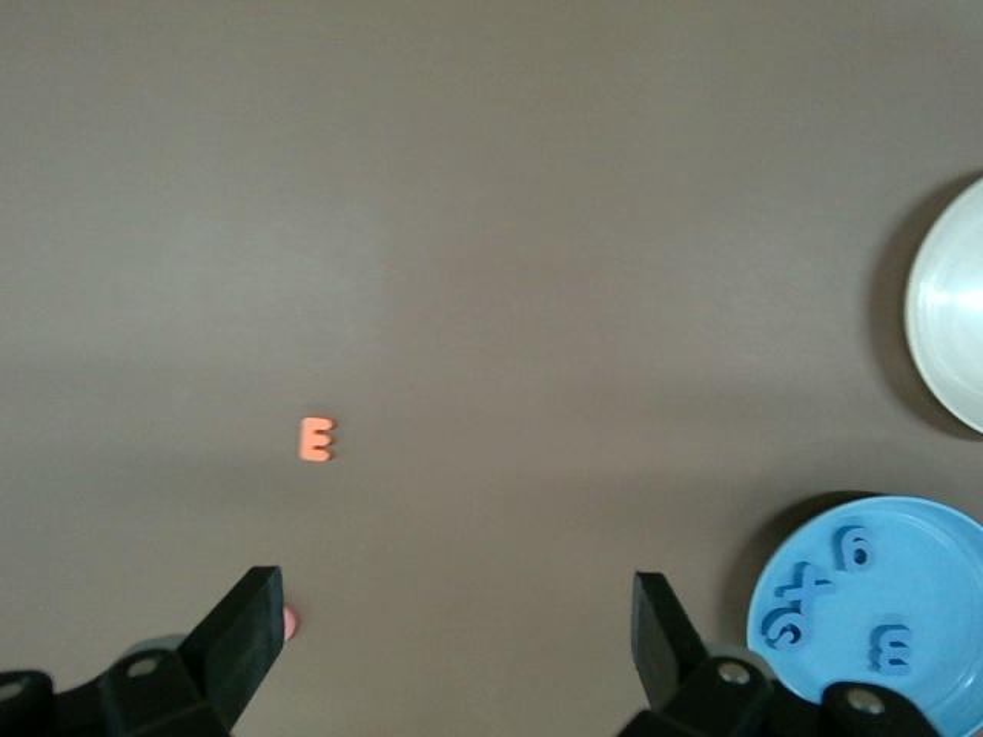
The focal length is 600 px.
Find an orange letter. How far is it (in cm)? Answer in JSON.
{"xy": [315, 438], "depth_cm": 43.6}
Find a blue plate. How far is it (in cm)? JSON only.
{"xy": [868, 598], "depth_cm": 44.1}
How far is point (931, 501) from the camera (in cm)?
41.0
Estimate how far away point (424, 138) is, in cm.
42.5
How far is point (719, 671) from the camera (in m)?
0.105
